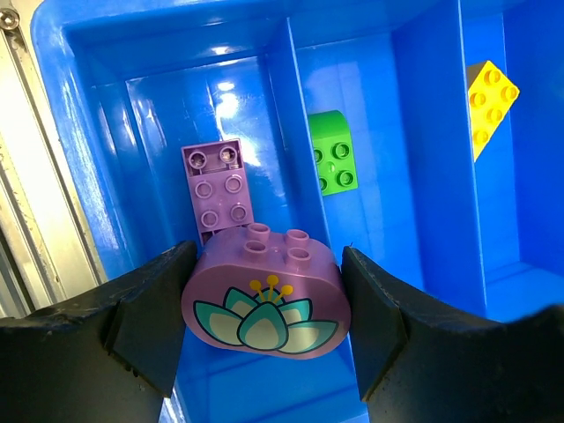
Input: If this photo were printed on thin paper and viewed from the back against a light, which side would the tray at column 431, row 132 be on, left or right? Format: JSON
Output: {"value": "left"}
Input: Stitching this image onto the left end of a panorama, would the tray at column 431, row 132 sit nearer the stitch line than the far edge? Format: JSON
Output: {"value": "yes"}
